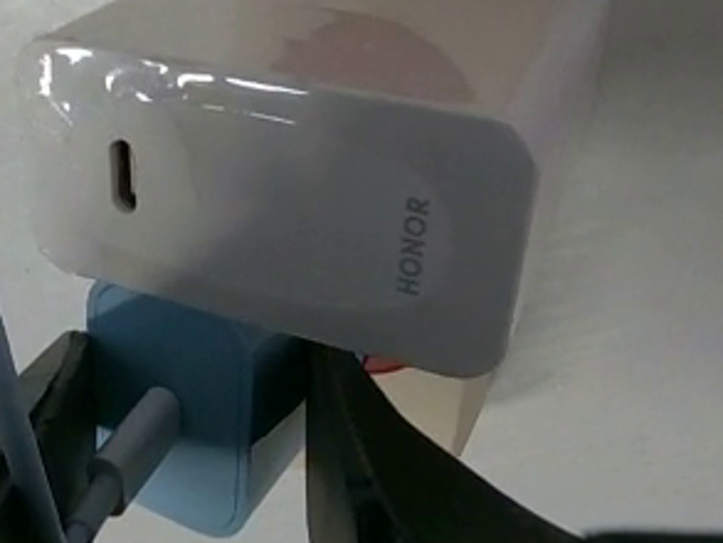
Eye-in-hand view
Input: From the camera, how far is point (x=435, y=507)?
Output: 8.4cm
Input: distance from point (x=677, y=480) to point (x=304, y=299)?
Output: 13.2cm
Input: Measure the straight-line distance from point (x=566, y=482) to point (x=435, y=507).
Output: 14.0cm
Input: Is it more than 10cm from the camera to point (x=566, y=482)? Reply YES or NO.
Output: YES
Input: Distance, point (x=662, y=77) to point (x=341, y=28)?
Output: 7.8cm
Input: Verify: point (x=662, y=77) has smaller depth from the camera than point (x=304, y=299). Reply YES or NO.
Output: NO
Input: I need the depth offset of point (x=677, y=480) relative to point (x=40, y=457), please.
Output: 11.3cm
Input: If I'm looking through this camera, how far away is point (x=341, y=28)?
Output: 10.7cm
